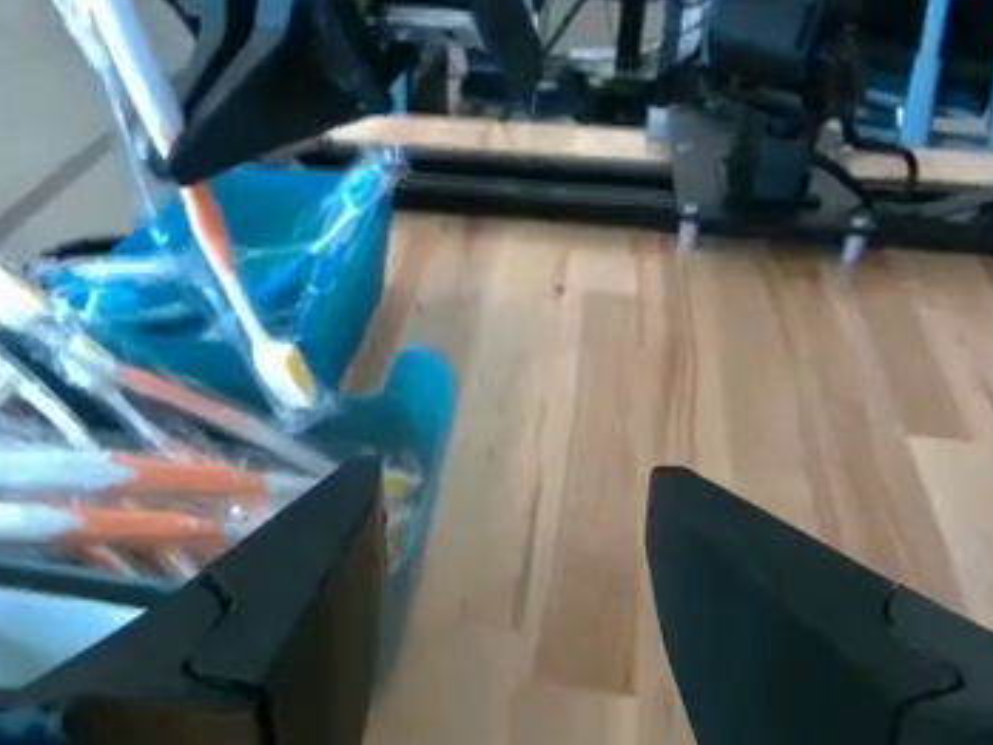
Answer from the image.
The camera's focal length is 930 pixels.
Question: how much do we shift the wrist sideways to center the fingers on the grey bin seen at (61, 572)
Use centimetres. Round it.
Answer: left 12 cm

Question: Say the depth of the grey bin seen at (61, 572). Use centimetres. Round it.
Answer: about 28 cm

